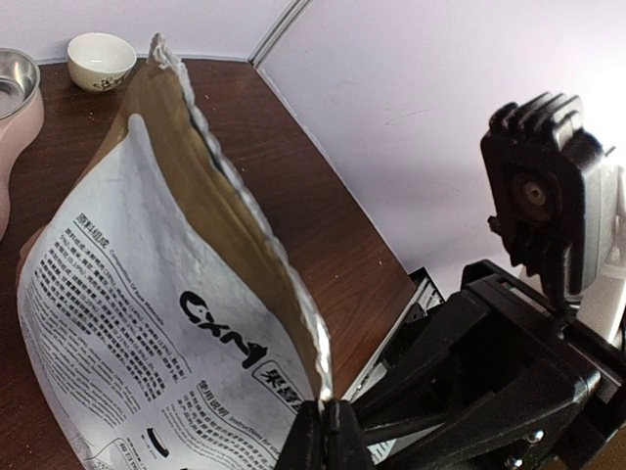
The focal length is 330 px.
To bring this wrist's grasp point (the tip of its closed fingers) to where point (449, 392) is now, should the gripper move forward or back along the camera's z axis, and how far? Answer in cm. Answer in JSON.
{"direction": "forward", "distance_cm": 2.6}

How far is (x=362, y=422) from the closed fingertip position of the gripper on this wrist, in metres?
0.016

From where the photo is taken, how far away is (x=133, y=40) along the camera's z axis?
0.481 m

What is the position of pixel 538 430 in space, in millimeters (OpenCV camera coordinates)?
(71, 60, 79)

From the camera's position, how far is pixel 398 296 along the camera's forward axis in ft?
2.191

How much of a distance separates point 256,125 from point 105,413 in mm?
600

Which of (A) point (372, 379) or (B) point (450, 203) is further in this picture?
(B) point (450, 203)

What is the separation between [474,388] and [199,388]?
0.118 m

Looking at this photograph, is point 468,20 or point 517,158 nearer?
point 517,158

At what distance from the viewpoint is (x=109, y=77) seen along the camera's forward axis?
0.373 meters

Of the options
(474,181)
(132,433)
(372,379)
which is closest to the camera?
(132,433)

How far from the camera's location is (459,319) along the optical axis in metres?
0.118

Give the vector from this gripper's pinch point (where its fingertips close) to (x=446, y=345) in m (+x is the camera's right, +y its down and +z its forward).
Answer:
(0.044, -0.017, 0.017)

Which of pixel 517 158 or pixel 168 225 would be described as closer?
pixel 517 158

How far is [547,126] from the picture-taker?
6.1 centimetres

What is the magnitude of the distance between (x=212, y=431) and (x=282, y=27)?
87.4 cm

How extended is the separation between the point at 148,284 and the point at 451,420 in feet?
0.409

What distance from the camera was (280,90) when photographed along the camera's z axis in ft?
2.636

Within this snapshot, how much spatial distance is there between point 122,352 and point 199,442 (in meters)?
0.056

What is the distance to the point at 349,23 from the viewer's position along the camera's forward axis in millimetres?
651

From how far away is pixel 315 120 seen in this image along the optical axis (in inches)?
30.73

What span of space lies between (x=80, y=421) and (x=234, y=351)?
138 mm

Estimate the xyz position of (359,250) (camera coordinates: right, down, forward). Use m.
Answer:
(0.076, 0.011, 0.657)

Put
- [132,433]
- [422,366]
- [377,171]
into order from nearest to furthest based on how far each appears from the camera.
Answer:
[422,366] → [132,433] → [377,171]

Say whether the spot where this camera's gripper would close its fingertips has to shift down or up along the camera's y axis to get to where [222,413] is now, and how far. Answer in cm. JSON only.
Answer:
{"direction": "down", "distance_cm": 2.1}

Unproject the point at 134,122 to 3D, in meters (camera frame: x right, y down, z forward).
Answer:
(-0.073, -0.048, 0.109)

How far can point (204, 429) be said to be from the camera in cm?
13.0
